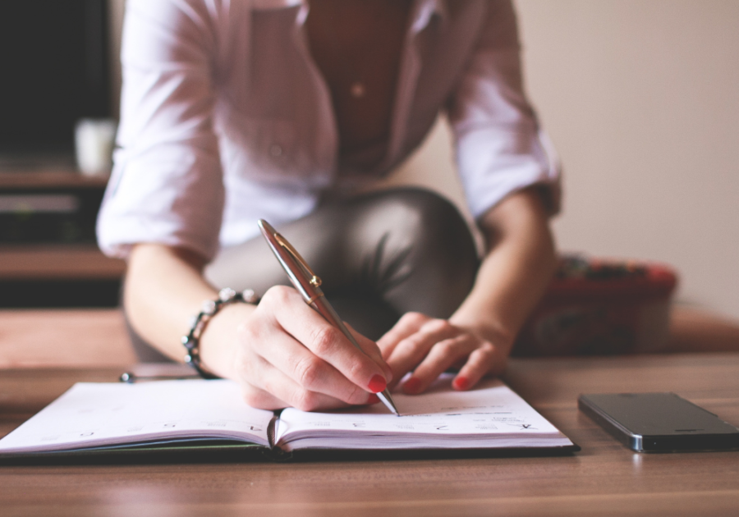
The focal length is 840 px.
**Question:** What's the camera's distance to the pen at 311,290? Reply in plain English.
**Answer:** The pen at 311,290 appears at a camera distance of 43.3 centimetres.

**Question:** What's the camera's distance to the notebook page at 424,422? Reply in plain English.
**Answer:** The notebook page at 424,422 appears at a camera distance of 42.4 centimetres.

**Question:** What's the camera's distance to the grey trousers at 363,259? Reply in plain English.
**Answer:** The grey trousers at 363,259 appears at a camera distance of 66.7 centimetres.

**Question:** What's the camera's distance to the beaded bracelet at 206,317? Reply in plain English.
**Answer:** The beaded bracelet at 206,317 appears at a camera distance of 51.5 centimetres.

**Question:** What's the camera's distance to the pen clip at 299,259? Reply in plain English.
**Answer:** The pen clip at 299,259 appears at a camera distance of 43.8 centimetres.

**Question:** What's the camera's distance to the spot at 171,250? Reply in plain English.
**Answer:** The spot at 171,250 appears at a camera distance of 59.9 centimetres.

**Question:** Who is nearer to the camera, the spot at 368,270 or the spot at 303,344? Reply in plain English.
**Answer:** Checking the spot at 368,270 against the spot at 303,344, the one with less depth is the spot at 303,344.

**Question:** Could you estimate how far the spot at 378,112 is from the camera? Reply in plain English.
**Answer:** The estimated depth of the spot at 378,112 from the camera is 81.4 centimetres.

